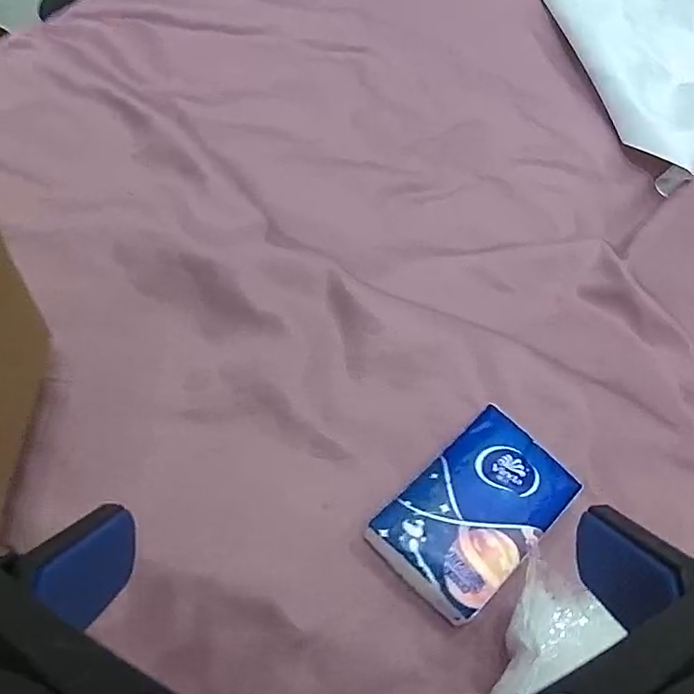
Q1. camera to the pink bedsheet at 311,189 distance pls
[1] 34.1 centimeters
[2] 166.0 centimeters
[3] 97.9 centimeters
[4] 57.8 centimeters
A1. 1

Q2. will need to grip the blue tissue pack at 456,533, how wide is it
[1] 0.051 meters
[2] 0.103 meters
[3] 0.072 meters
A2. 1

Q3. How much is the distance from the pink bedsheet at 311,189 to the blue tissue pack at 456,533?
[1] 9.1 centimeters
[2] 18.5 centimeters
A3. 2

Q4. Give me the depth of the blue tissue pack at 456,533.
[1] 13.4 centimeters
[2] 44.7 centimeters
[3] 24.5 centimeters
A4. 3

